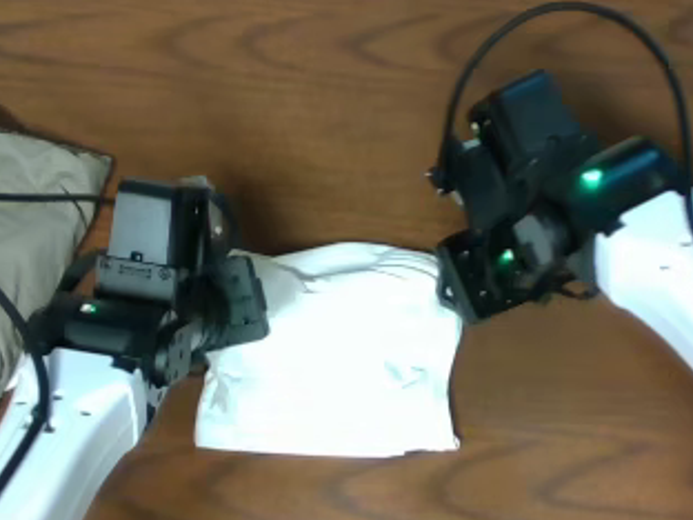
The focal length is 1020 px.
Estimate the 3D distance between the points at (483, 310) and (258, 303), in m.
0.16
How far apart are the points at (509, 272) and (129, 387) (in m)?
0.29
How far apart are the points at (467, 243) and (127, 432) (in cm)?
29.6
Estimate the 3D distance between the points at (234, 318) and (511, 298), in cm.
20.5
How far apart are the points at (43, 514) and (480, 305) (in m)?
0.36
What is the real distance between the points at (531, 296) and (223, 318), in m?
0.23
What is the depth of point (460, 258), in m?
0.74
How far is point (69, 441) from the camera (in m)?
0.51
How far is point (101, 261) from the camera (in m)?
0.63
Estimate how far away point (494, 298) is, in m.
0.74
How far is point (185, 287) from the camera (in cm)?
69.5
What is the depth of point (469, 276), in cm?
73.6
